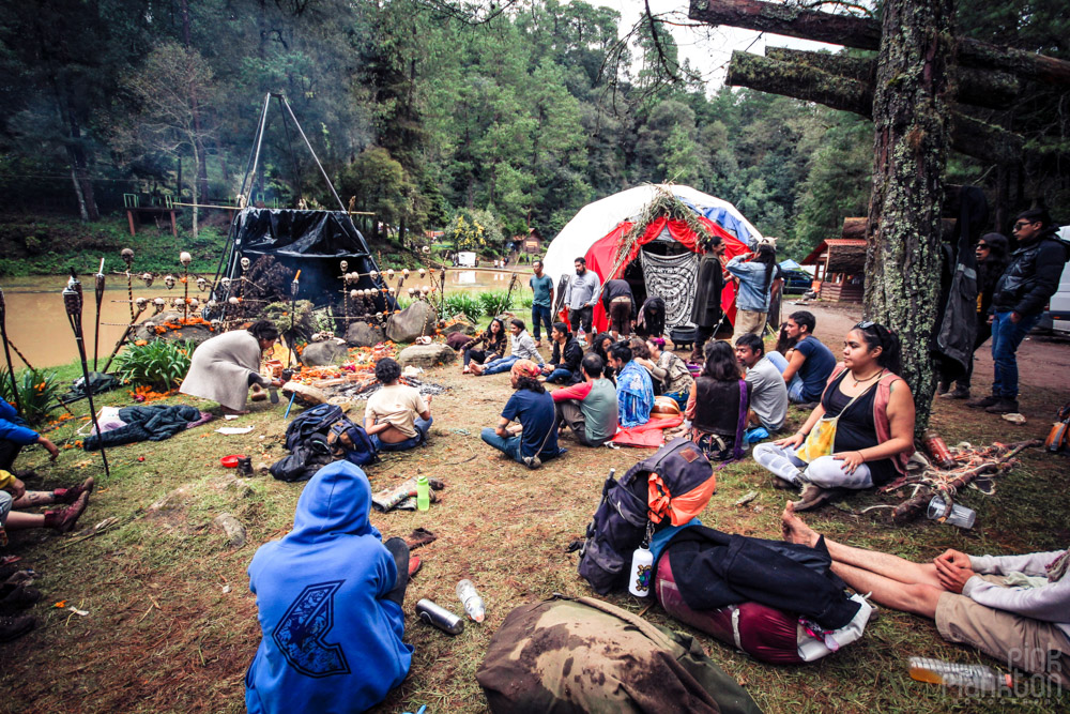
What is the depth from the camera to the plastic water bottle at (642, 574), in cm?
270.5
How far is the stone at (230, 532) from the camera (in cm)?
367.6
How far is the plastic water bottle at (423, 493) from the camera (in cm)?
408.2
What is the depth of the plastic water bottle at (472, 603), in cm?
291.9
